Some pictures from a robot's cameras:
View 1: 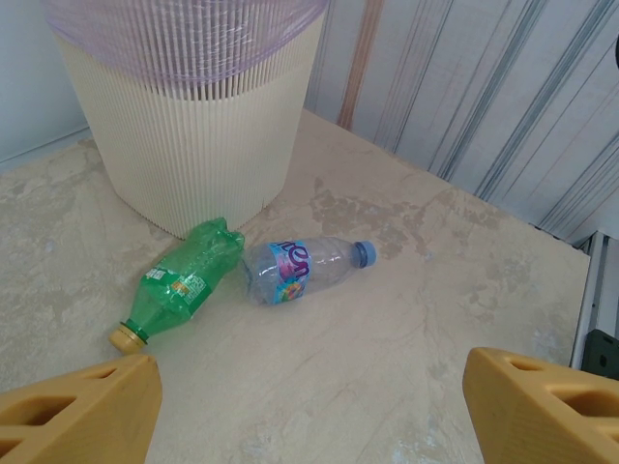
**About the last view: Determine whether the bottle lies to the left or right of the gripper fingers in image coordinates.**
Left.

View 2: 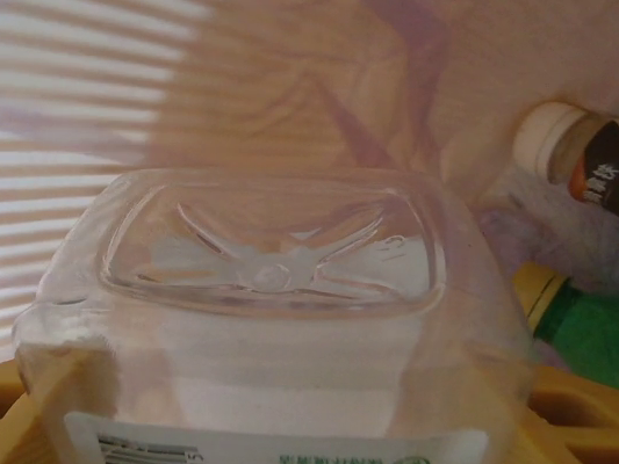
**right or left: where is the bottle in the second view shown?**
Right.

